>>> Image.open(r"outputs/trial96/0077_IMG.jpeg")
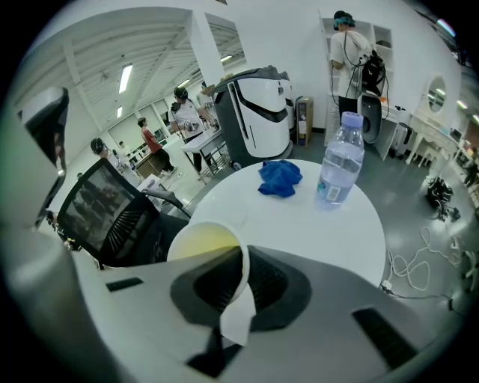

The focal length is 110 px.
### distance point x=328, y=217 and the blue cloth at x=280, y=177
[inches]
5.6 in.

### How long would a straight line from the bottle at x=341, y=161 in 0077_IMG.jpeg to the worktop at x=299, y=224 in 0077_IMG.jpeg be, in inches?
5.7 in.

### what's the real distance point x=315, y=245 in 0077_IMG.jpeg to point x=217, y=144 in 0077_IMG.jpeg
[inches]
62.7 in.

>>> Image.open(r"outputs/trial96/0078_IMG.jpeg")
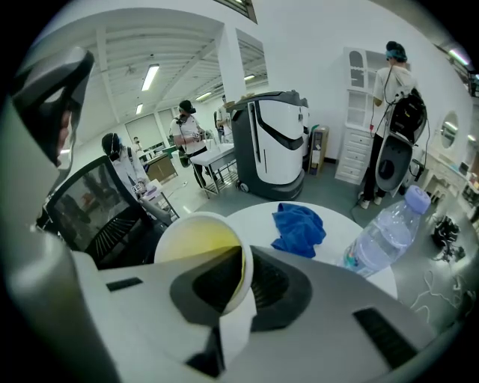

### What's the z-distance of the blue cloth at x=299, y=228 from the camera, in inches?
8.3 in.

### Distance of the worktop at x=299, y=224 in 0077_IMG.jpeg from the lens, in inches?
8.7 in.

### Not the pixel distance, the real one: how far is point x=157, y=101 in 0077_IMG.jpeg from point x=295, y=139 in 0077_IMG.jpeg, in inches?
251.5 in.

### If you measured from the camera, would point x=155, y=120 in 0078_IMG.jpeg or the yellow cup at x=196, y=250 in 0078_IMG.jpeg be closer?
The yellow cup at x=196, y=250 in 0078_IMG.jpeg.

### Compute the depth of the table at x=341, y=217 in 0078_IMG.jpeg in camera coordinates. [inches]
9.8 in.

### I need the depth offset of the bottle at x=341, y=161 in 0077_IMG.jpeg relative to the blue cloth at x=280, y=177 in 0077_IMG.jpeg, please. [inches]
-5.3 in.

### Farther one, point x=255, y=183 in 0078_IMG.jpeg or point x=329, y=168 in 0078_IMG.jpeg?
Point x=329, y=168 in 0078_IMG.jpeg.

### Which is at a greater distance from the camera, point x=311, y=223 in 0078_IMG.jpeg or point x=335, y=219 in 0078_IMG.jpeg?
Point x=335, y=219 in 0078_IMG.jpeg.

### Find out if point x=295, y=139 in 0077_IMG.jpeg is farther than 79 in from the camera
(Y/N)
N.

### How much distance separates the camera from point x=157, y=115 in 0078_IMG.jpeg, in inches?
158.2 in.

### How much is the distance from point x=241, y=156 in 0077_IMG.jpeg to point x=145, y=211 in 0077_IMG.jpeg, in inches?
41.9 in.

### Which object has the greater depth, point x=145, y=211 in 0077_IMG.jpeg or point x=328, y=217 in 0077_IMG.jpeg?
Point x=145, y=211 in 0077_IMG.jpeg.

